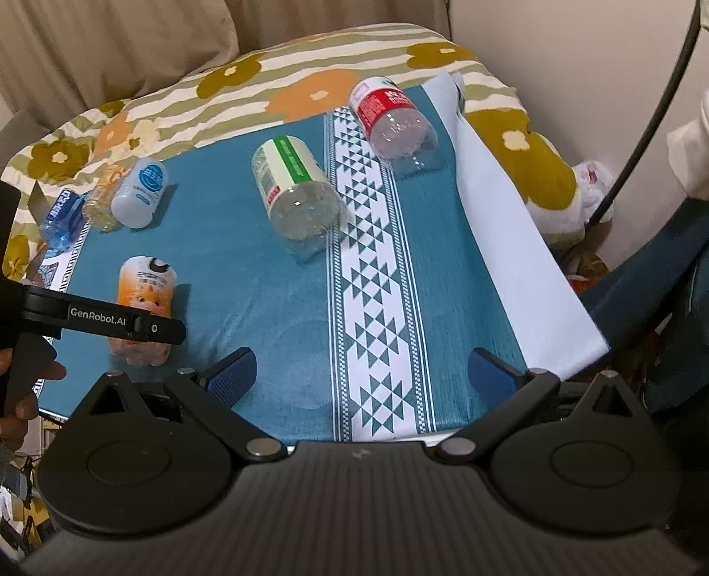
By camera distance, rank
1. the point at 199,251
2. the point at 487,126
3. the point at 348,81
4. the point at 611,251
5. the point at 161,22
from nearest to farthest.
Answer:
1. the point at 199,251
2. the point at 487,126
3. the point at 611,251
4. the point at 348,81
5. the point at 161,22

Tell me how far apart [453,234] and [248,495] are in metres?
0.257

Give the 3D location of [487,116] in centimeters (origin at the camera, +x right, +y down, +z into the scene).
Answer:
(23.1, -27.9, 51.2)

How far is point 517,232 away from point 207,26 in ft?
4.687

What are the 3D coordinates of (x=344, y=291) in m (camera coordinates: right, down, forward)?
(-0.011, 0.015, 0.262)

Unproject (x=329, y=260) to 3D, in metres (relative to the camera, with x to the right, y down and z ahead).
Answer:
(-0.024, -0.010, 0.280)

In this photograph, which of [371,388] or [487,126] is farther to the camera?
[487,126]

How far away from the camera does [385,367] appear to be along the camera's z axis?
0.225 metres

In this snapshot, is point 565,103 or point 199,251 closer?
point 199,251

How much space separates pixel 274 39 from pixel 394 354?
4.797 ft

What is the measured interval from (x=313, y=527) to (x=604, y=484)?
4.9 centimetres

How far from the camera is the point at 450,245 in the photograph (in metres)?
0.265

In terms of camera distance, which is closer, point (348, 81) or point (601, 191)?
point (601, 191)

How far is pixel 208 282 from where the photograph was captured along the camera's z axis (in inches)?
11.38

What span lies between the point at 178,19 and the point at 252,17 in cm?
32.2

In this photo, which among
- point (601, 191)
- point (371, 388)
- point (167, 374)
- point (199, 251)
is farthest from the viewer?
point (601, 191)

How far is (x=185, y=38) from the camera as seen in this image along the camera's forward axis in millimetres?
990

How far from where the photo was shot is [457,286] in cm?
24.3

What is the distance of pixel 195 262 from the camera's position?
0.999ft

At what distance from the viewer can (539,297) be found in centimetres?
17.6

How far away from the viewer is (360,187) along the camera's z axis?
320 mm

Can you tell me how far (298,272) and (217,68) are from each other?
1181 millimetres

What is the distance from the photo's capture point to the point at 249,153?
38.7 cm
